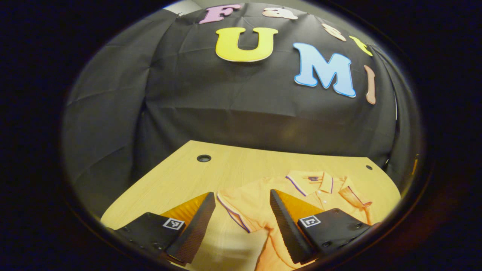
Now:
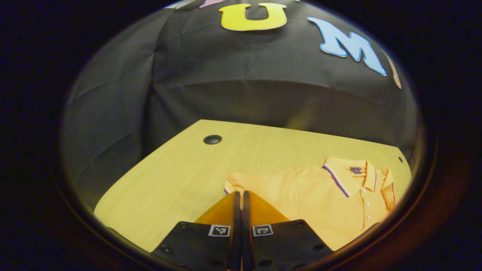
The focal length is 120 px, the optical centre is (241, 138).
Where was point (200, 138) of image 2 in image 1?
[193, 157]
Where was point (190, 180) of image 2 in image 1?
[194, 187]
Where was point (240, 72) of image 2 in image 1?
[226, 102]
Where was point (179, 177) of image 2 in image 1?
[186, 185]
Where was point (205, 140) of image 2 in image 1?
[197, 159]
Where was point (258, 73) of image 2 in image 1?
[240, 104]
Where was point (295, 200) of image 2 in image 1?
[266, 197]
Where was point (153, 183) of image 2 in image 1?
[165, 190]
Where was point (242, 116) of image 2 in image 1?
[225, 139]
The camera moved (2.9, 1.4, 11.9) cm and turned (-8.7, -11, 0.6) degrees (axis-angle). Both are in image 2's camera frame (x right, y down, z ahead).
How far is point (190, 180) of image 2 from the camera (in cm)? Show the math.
In image 1: (194, 187)
Lens distortion: too large to triangulate
Depth by eye ≈ 19.6 cm
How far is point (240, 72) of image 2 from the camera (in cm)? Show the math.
In image 1: (226, 102)
Lens distortion: too large to triangulate
Depth by eye ≈ 40.6 cm
